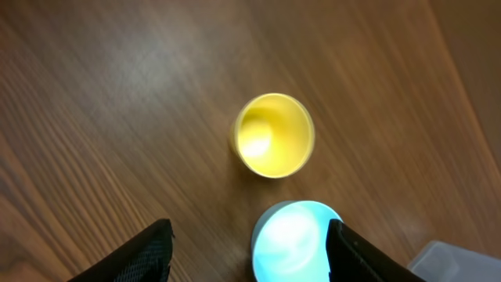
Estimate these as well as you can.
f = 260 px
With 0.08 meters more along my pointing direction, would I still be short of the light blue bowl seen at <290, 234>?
Yes
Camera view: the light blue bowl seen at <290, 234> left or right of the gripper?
right
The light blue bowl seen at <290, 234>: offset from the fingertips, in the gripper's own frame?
Right by 0.051 meters, down by 0.183 meters, forward by 0.174 meters
